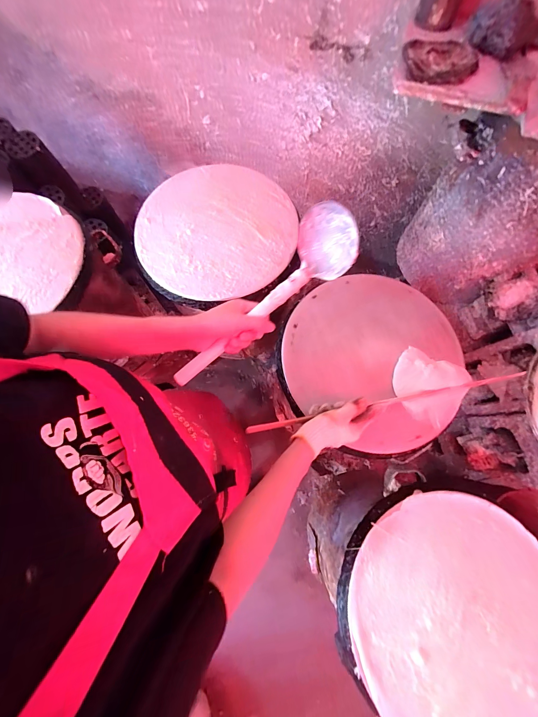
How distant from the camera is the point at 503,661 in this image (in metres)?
0.481

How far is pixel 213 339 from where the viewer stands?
15.84 inches

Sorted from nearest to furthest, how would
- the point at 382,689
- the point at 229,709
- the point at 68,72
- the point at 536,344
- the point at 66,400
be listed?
the point at 66,400, the point at 382,689, the point at 536,344, the point at 68,72, the point at 229,709

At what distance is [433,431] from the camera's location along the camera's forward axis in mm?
576

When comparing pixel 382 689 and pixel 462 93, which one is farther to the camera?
pixel 462 93

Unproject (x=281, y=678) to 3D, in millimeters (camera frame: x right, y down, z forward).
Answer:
(47, 1241, 1168)

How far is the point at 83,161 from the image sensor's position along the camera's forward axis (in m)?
1.389

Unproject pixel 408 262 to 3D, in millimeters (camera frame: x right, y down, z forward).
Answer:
(473, -329, 971)

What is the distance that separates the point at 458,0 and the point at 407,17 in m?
0.111

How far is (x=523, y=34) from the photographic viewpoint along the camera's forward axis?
54.5 centimetres

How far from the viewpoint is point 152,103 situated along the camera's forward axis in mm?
1009

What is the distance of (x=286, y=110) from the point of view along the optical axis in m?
0.954

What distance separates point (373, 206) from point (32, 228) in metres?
1.178

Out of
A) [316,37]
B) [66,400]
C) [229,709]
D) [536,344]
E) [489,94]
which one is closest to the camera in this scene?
[66,400]

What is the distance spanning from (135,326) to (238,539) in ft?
1.003

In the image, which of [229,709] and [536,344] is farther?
[229,709]

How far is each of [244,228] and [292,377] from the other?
0.369 metres

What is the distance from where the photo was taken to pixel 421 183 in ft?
3.428

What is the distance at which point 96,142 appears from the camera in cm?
125.5

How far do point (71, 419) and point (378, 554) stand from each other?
0.535 m

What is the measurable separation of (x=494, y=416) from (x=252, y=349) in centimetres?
78.7

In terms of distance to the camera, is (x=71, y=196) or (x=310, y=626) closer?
(x=71, y=196)

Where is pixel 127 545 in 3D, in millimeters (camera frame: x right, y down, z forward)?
(-113, 149, 238)
